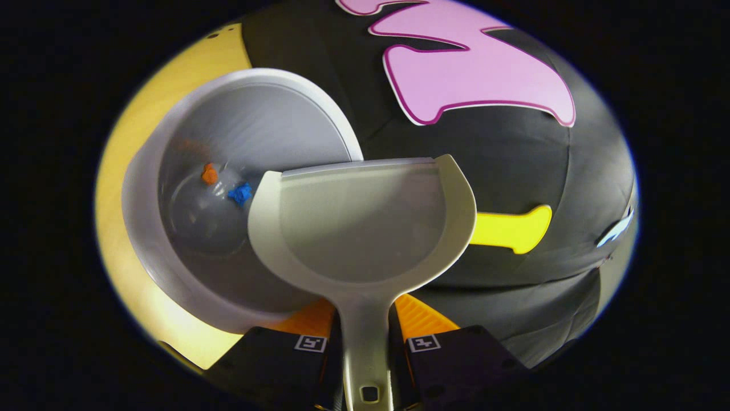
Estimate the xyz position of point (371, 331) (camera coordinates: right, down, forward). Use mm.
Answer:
(3, 81, 85)

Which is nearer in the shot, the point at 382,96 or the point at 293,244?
the point at 293,244

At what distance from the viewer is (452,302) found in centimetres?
41.8

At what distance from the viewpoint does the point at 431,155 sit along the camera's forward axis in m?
0.337

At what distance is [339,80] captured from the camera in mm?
298

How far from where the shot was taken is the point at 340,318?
91 millimetres

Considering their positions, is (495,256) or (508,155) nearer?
(508,155)

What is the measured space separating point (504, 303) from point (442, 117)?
565 millimetres

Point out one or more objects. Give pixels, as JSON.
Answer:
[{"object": "blue trash", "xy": [240, 193]}, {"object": "garbage bin", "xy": [171, 142]}, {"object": "dustpan", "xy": [363, 222]}, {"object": "orange trash", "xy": [209, 173]}]

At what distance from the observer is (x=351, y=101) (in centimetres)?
32.9

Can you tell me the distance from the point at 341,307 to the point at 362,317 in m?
0.015

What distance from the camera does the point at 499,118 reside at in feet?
0.709

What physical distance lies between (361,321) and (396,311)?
0.023m

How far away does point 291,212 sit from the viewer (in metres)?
0.178

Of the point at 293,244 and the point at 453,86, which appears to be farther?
the point at 453,86

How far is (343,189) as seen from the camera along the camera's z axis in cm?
18.2

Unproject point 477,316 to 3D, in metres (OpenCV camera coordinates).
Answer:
(0.328, 0.357, 0.376)

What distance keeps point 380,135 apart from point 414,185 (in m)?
0.236
